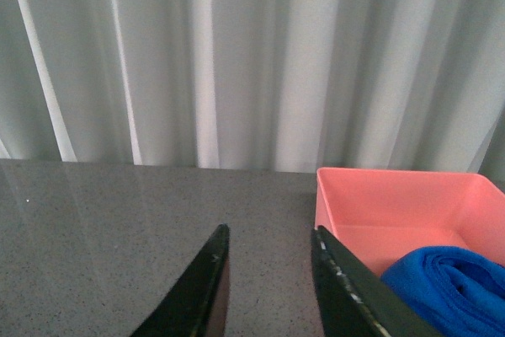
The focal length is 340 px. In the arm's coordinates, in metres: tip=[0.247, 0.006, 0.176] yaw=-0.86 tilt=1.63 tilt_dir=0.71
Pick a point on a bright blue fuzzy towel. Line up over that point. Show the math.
Bright blue fuzzy towel: pixel (442, 290)
Where the gripper would land: below the image
Gap right in the image ≈ 0.200 m
Gap up in the image ≈ 0.165 m
Image right, in the arm's axes = (cos(yaw), sin(yaw)) = (cos(-0.86), sin(-0.86)) = (0.652, -0.758)
Image up, in the arm's axes = (-sin(yaw), cos(yaw)) = (0.758, 0.652)
Move = gap right · image right + gap up · image up = 0.200 · (0.652, -0.758) + 0.165 · (0.758, 0.652) = (0.255, -0.044) m
New position = tip + move = (0.247, 0.006) + (0.255, -0.044) = (0.502, -0.038) m
Length of the move = √(0.255² + (-0.044)²) = 0.259 m
Lined up before the move (within 0.02 m)? 0.259 ≥ 0.02, so no
